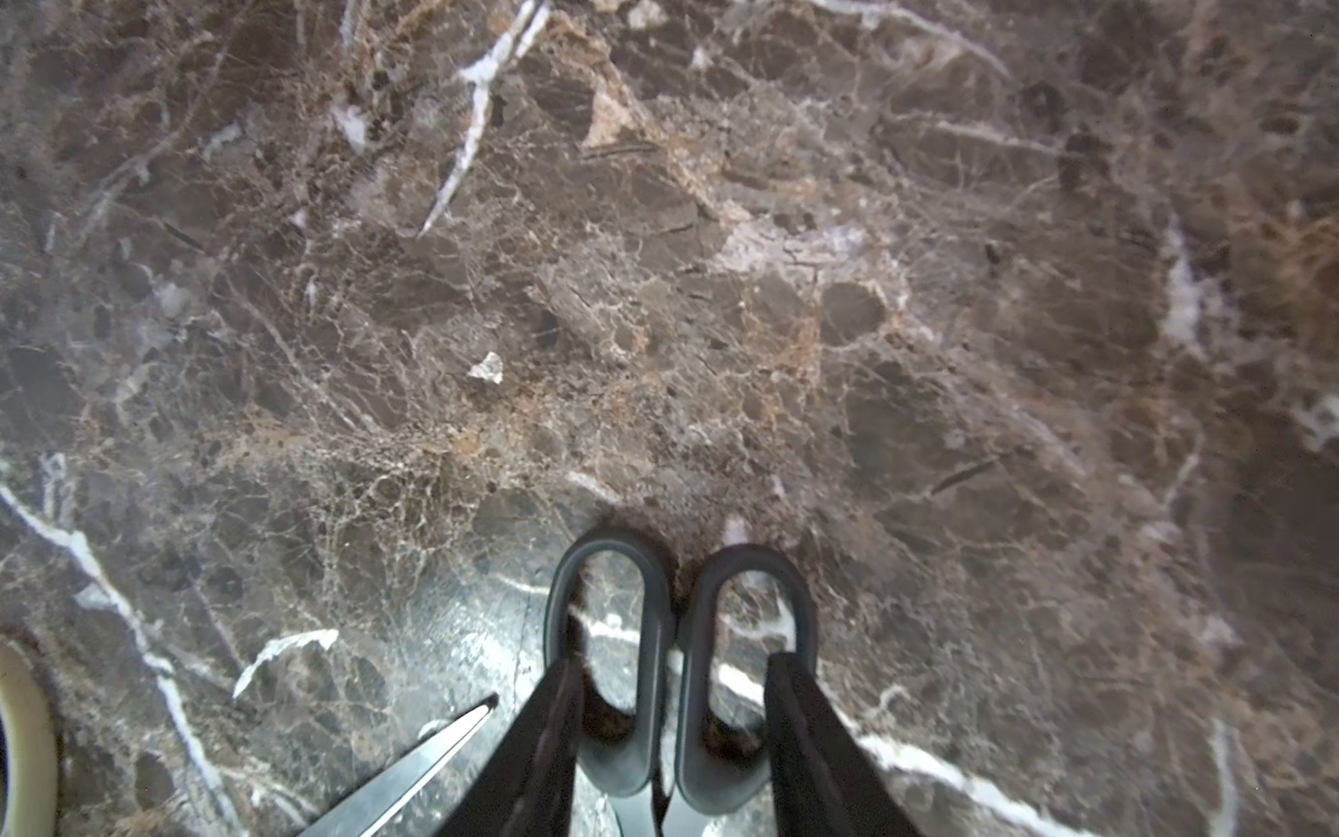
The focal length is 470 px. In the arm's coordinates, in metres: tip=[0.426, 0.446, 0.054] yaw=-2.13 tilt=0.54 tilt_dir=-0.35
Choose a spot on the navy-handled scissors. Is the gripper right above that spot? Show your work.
Navy-handled scissors: pixel (718, 782)
Where the gripper would land: (698, 629)
Offset right in the image ≈ 0.006 m
Offset up in the image ≈ -0.039 m
Image right, in the arm's axes = (cos(yaw), sin(yaw)) = (cos(-2.13), sin(-2.13)) = (-0.531, -0.848)
Image up, in the arm's axes = (-sin(yaw), cos(yaw)) = (0.848, -0.531)
Move = offset right * image right + offset up * image up = 0.006 * (-0.531, -0.848) + (-0.039) * (0.848, -0.531) = (-0.036, 0.016) m
Target = tip + move = (0.426, 0.446) + (-0.036, 0.016) = (0.390, 0.462) m
Length of the move = sqrt((-0.036)^2 + 0.016^2) = 0.039 m
Lined up (within 0.02 m)? 0.039 >= 0.02, so no
